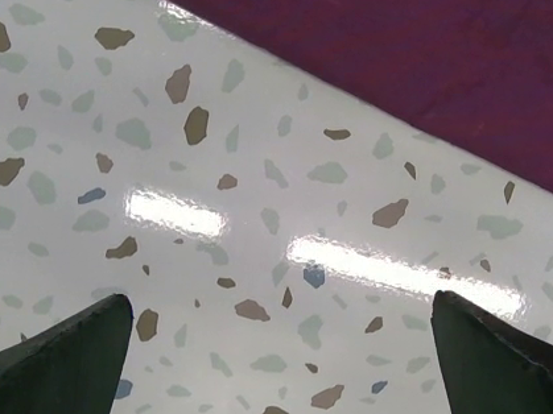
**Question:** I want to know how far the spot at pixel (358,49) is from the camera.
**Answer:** Approx. 0.263 meters.

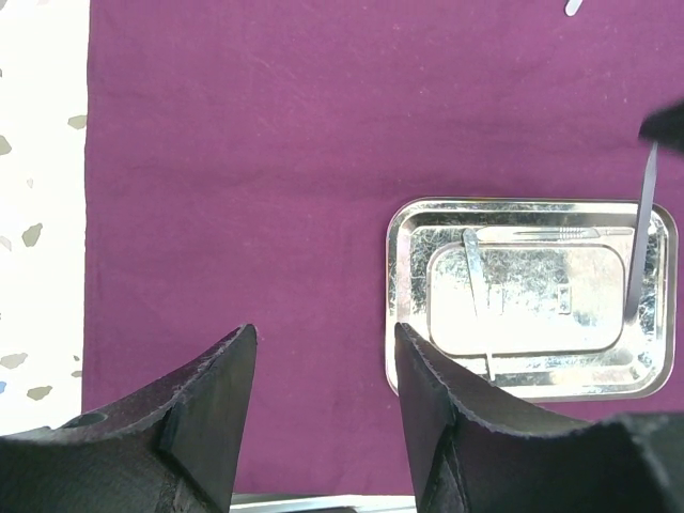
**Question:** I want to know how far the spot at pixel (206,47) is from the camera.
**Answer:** Approx. 0.312 meters.

